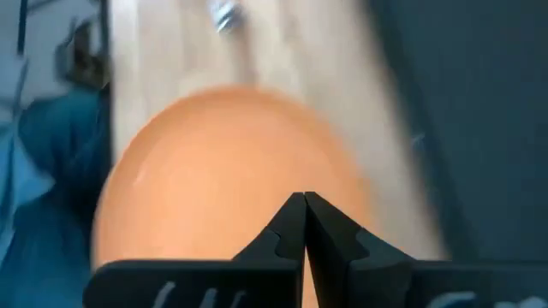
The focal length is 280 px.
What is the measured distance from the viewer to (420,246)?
0.203 metres

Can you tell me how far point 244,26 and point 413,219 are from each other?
0.237 meters

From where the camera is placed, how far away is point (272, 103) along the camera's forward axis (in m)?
0.255

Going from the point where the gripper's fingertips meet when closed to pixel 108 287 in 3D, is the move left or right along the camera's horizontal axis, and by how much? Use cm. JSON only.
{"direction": "left", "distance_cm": 3.3}

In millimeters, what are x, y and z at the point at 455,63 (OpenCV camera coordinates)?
(140, -72, 216)

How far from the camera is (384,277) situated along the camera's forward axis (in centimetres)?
4.3

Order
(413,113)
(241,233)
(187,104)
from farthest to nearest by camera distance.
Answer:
(187,104), (241,233), (413,113)

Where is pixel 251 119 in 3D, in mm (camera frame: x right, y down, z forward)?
(-24, -34, 260)

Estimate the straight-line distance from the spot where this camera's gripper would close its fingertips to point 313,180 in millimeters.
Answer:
128

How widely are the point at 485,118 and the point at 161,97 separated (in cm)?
29.9

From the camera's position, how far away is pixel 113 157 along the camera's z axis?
0.310 metres

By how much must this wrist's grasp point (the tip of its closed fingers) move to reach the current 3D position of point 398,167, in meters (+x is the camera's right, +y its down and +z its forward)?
(0.084, -0.010, 0.107)

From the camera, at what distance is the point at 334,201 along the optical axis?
22.7 centimetres

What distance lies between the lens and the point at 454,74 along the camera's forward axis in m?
0.215

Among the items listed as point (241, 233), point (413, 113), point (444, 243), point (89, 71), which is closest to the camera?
point (444, 243)

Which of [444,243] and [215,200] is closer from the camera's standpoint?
[444,243]

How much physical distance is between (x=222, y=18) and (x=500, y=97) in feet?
0.855

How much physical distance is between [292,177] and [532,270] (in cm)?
20.8

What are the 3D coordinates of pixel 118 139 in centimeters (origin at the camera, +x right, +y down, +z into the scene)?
(-17.8, -1.9, 31.1)

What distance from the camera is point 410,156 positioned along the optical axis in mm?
215

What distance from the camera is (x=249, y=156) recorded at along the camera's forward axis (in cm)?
25.6

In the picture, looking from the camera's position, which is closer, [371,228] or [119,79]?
[371,228]

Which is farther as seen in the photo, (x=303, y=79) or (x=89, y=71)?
(x=89, y=71)

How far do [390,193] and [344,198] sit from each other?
0.116ft

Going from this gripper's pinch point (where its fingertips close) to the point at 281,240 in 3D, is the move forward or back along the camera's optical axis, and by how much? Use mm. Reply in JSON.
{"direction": "back", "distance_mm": 43}

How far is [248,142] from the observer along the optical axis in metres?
0.259

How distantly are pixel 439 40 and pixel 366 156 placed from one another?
0.364ft
